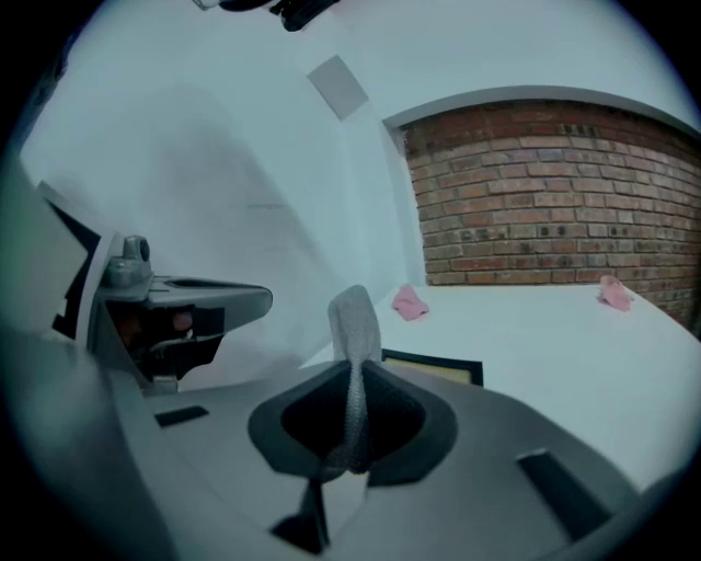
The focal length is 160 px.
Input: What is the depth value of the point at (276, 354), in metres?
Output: 0.321 m
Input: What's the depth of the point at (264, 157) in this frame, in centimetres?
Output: 30.2 cm
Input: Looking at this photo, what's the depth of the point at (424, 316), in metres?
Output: 0.354 m
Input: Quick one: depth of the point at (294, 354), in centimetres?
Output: 35.7 cm
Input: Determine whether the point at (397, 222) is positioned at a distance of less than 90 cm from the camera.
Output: yes
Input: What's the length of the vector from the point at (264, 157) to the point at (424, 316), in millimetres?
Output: 519 mm
